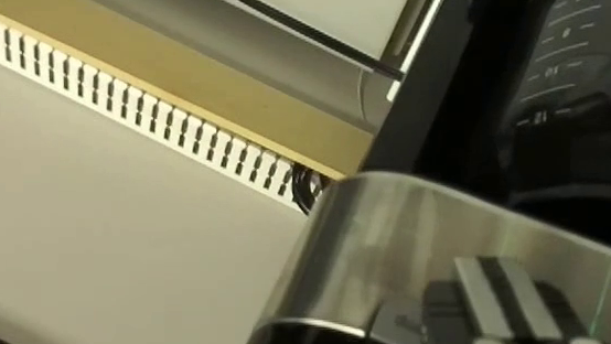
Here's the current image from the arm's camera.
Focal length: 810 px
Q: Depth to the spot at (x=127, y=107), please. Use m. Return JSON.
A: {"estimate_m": 0.654}
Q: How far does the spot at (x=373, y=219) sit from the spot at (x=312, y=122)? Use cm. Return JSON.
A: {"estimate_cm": 44.8}
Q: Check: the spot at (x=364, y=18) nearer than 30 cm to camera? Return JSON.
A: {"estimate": false}
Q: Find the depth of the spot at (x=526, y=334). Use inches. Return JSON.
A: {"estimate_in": 5.3}
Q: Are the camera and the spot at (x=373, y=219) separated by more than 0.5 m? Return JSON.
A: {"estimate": false}
